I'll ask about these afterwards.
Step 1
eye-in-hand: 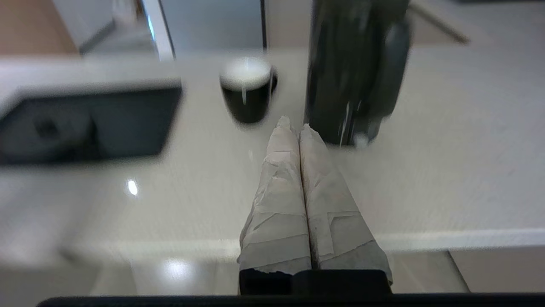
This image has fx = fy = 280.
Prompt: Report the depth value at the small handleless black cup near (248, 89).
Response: In this image, the depth of the small handleless black cup near (248, 89) is roughly 42.1 cm.

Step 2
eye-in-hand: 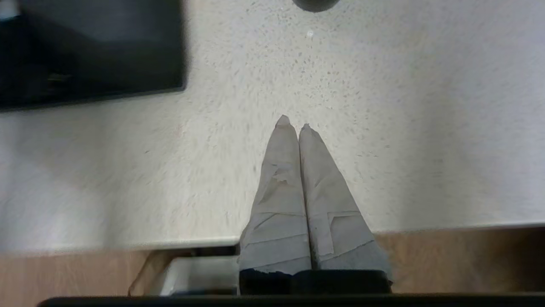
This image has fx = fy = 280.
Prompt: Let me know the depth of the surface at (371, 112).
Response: The surface at (371, 112) has a depth from the camera of 25.6 cm.

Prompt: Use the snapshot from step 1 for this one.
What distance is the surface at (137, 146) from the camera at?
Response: From where the picture was taken, the surface at (137, 146) is about 43.2 cm away.

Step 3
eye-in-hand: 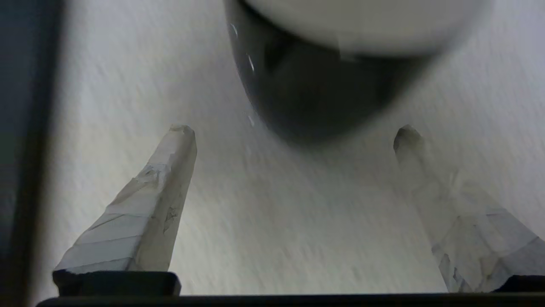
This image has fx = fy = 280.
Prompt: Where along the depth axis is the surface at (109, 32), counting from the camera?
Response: The distance from the camera to the surface at (109, 32) is 15.7 cm.

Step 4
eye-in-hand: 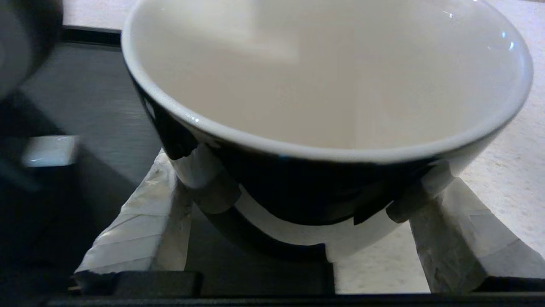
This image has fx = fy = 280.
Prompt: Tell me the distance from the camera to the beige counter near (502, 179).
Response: The beige counter near (502, 179) appears at a camera distance of 18.4 cm.

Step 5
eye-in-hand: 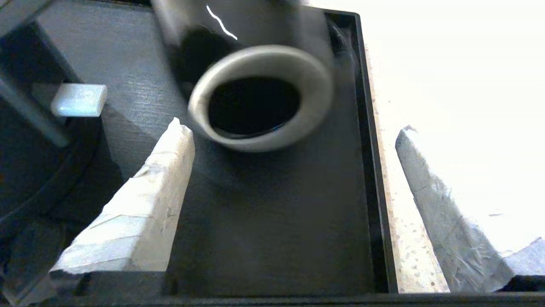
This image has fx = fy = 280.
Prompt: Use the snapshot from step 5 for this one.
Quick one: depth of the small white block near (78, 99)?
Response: The small white block near (78, 99) is at a depth of 13.1 cm.

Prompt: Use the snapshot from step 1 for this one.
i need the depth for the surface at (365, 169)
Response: The camera sees the surface at (365, 169) at a depth of 40.5 cm.

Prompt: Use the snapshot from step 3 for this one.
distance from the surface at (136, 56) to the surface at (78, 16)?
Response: Measured point to point, the surface at (136, 56) and the surface at (78, 16) are 4.1 cm apart.

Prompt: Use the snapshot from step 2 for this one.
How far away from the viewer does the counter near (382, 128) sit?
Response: The counter near (382, 128) lies at roughly 25.4 cm from the camera.

